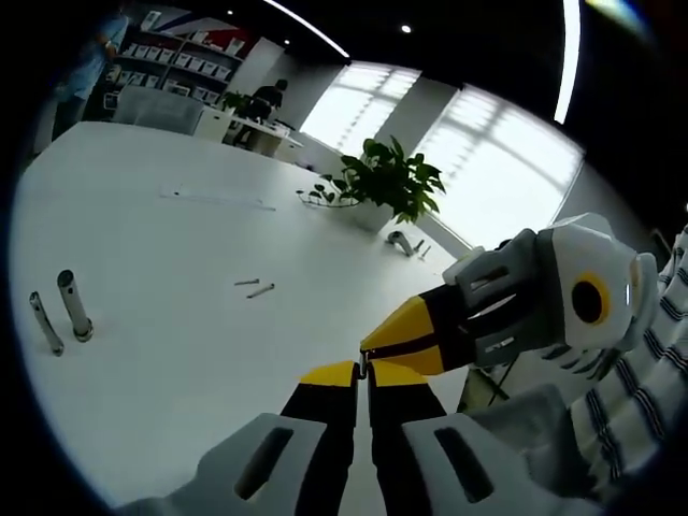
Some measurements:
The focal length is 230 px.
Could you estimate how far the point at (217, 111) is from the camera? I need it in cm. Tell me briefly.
178 cm.
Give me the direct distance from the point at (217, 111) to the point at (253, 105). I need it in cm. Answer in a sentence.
I get 92 cm.
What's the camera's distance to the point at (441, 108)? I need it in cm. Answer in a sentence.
Its depth is about 218 cm.
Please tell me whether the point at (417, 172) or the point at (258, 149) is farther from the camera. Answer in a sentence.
It's the point at (258, 149).
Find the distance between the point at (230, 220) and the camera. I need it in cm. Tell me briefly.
37 cm, roughly.
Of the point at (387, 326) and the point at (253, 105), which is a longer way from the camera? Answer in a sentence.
The point at (253, 105) sits farther back.
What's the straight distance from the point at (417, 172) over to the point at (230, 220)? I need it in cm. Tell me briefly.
Somewhere around 66 cm.
